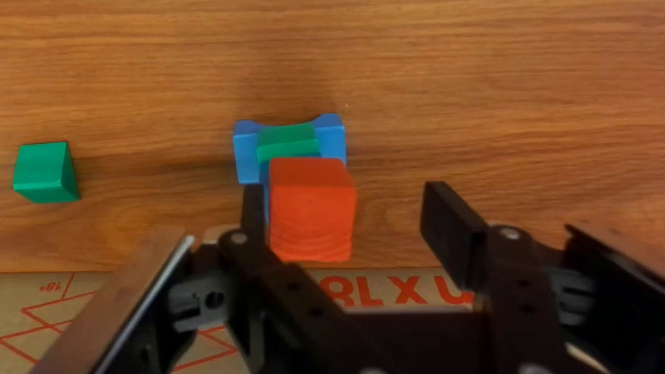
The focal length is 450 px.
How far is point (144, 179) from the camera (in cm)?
28.4
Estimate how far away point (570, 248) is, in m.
0.12
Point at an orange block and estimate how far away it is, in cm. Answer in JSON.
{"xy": [312, 198], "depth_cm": 15.6}
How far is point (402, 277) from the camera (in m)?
0.31
